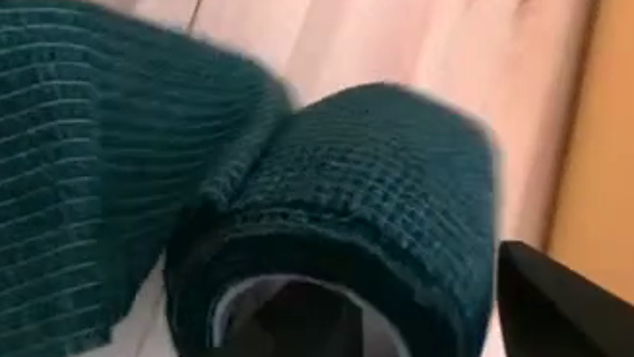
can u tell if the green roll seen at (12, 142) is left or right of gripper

Left

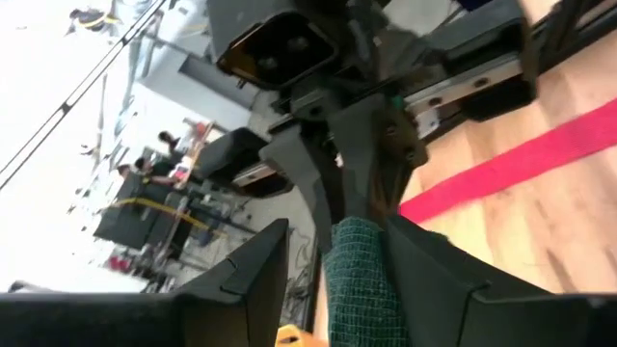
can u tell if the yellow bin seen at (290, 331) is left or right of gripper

Left

